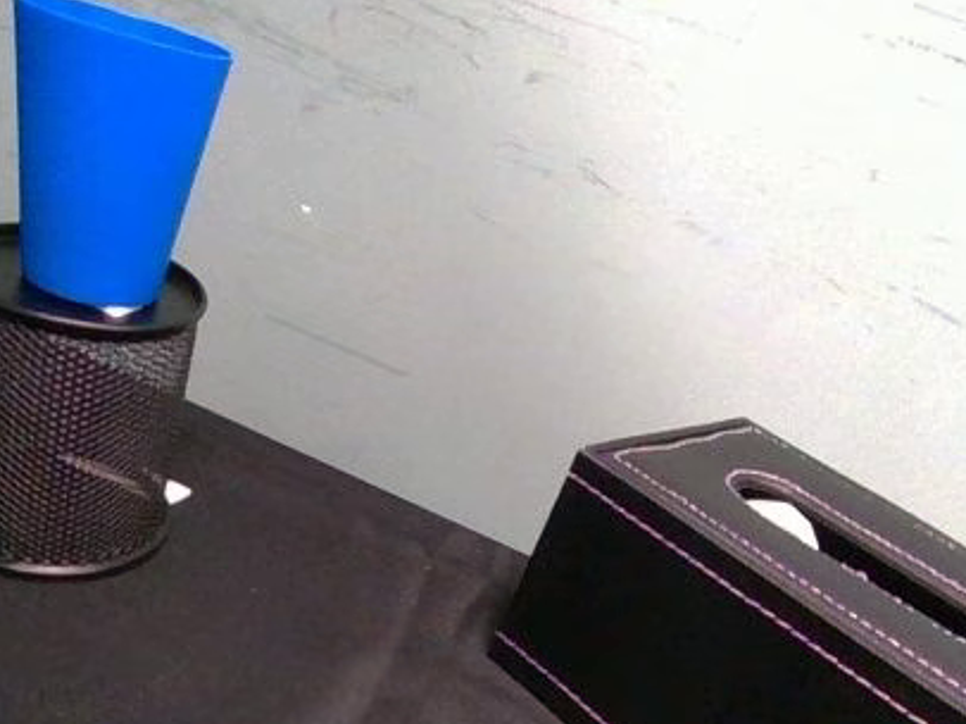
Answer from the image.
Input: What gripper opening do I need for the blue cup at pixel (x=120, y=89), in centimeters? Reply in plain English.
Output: The estimated width of the blue cup at pixel (x=120, y=89) is 5.0 centimeters.
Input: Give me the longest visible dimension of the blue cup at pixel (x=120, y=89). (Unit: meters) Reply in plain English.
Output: The maximum extent of the blue cup at pixel (x=120, y=89) is roughly 0.093 meters.
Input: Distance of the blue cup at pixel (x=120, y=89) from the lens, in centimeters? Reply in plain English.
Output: From the lens, the blue cup at pixel (x=120, y=89) is about 25.9 centimeters away.
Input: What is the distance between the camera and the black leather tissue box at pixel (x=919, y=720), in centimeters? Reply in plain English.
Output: The depth of the black leather tissue box at pixel (x=919, y=720) is 25.3 centimeters.
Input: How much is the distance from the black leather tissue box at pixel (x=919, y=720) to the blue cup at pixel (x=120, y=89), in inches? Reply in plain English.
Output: Going straight from the black leather tissue box at pixel (x=919, y=720) to the blue cup at pixel (x=120, y=89) covers 11.0 inches.
